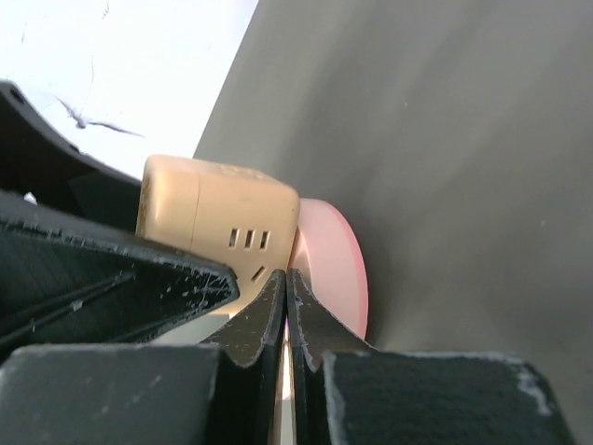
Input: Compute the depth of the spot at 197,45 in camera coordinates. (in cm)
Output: about 40.9 centimeters
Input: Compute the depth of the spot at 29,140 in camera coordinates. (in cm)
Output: about 16.2 centimeters
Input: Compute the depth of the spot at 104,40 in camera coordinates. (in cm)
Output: about 37.8 centimeters
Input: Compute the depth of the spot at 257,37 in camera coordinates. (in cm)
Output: about 32.9 centimeters
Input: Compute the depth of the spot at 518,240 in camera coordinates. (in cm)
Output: about 12.4 centimeters
